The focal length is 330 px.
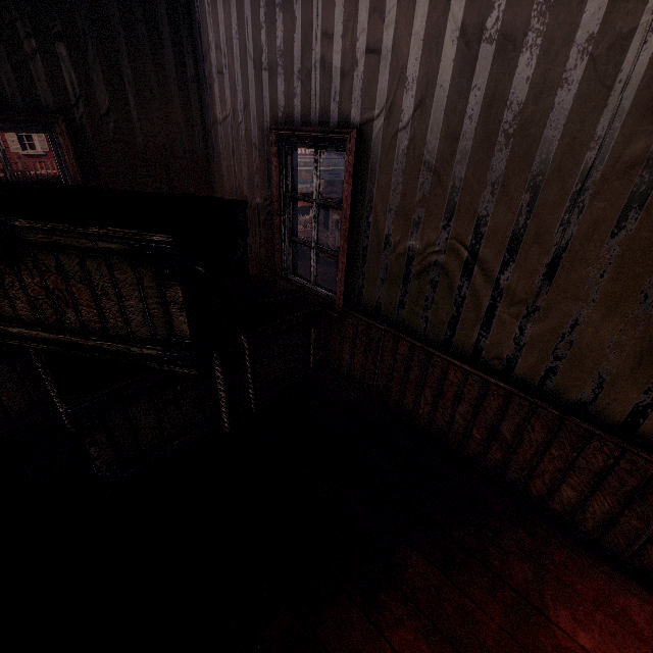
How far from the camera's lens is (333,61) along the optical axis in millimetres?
2400

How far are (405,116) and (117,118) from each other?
2.95 metres

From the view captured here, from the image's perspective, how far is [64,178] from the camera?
319 cm

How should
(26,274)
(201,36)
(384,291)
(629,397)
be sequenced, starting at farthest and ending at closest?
(201,36) → (384,291) → (26,274) → (629,397)

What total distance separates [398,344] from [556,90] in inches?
72.7

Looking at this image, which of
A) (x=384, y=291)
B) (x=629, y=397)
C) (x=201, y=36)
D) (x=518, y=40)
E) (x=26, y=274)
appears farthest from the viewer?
(x=201, y=36)

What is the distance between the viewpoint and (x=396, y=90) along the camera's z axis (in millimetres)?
2141

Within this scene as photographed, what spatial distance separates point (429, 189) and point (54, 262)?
92.4 inches

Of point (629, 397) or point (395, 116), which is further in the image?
point (395, 116)

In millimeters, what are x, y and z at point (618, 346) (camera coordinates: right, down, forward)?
(1564, 106, 1747)

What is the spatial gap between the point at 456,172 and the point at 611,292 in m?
1.09

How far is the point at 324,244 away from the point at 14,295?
21635mm

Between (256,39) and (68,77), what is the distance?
1.73 m

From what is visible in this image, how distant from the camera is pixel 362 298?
2.97m

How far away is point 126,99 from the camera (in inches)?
129

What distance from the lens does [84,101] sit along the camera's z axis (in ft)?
10.1

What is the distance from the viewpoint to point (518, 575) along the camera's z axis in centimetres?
199

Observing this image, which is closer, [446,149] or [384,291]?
[446,149]

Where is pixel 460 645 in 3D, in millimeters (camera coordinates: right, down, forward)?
(701, 1666, 1706)

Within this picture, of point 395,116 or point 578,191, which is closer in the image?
point 578,191

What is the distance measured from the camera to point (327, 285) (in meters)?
18.0

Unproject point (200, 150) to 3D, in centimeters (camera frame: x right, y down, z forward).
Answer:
(-152, -213, 395)

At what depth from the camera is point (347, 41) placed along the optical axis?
2270 millimetres
